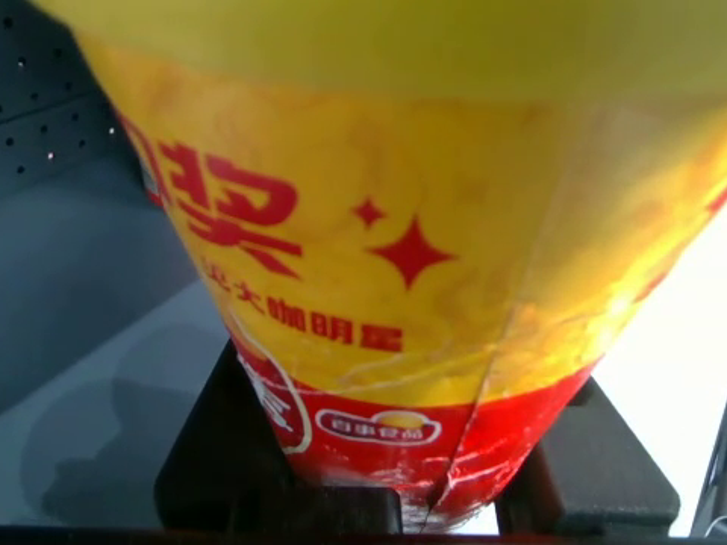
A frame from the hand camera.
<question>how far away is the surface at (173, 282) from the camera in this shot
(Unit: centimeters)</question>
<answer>32.2cm</answer>
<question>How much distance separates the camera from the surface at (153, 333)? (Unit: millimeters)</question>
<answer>293mm</answer>
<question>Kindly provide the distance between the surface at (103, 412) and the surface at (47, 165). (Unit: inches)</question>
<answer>7.8in</answer>
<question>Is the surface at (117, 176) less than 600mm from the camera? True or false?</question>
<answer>true</answer>
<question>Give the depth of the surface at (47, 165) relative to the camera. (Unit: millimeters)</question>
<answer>347mm</answer>
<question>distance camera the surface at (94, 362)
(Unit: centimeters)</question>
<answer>27.0cm</answer>
